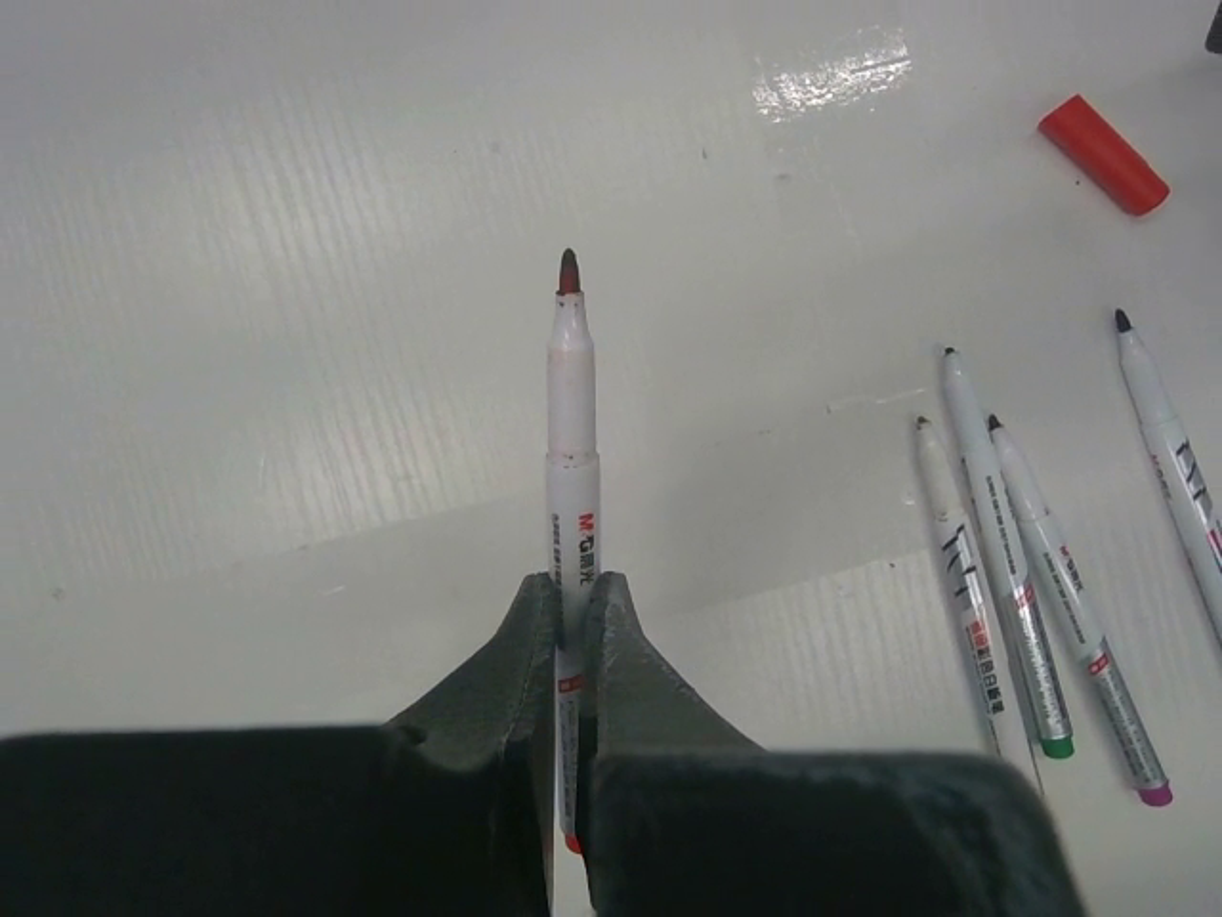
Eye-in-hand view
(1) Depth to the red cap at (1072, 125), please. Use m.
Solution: 0.210
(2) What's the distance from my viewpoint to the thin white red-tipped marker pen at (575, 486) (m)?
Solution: 0.128
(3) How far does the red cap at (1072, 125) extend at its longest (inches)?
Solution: 1.6
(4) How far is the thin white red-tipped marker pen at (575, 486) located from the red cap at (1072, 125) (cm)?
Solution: 18.9
